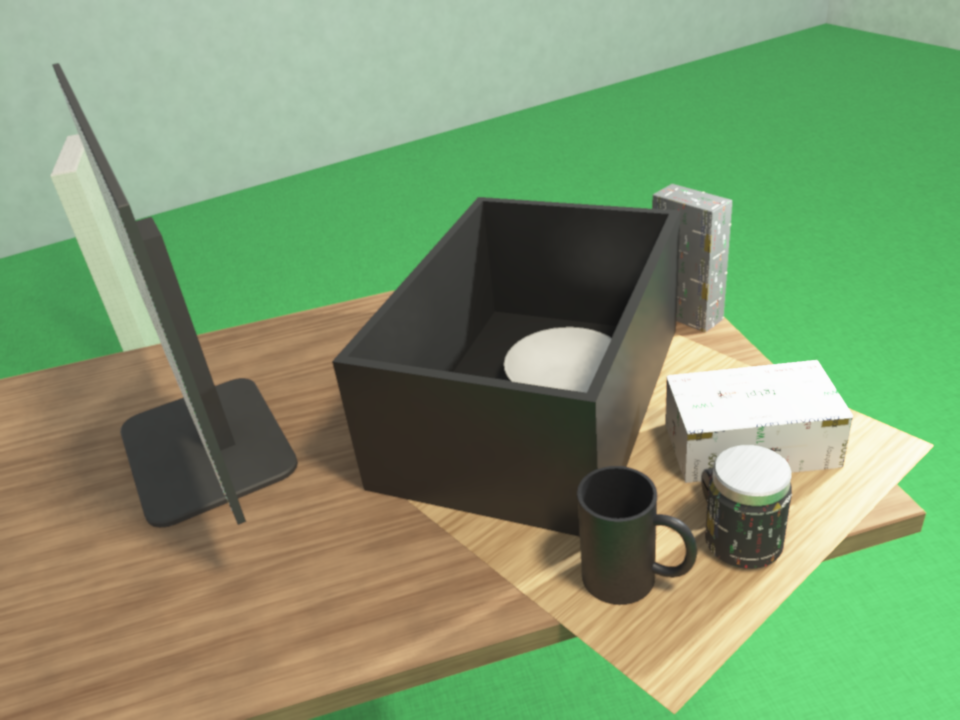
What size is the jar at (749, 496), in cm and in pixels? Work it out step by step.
Real span ~ 10.9 cm
Endpoints: (743, 567), (754, 446)
Span in the image = sqrt((754 - 743)**2 + (567 - 446)**2) = 121 px
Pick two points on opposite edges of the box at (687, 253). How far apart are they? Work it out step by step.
Real span ~ 17.6 cm
Endpoints: (683, 323), (692, 189)
Span in the image = sqrt((692 - 683)**2 + (323 - 189)**2) = 134 px
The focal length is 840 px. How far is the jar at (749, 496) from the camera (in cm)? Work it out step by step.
Distance = focal length * real span / span in the image = 840 * 10.9 / 121 = 75.7 cm
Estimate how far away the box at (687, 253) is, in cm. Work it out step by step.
Distance = focal length * real span / span in the image = 840 * 17.6 / 134 = 110.3 cm
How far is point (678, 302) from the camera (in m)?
1.09
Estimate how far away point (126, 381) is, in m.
1.12
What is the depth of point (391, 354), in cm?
89.2
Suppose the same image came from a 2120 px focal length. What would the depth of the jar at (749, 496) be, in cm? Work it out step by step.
Distance = focal length * real span / span in the image = 2120 * 10.9 / 121 = 191.0 cm
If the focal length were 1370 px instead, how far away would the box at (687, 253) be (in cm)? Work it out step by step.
Distance = focal length * real span / span in the image = 1370 * 17.6 / 134 = 179.9 cm
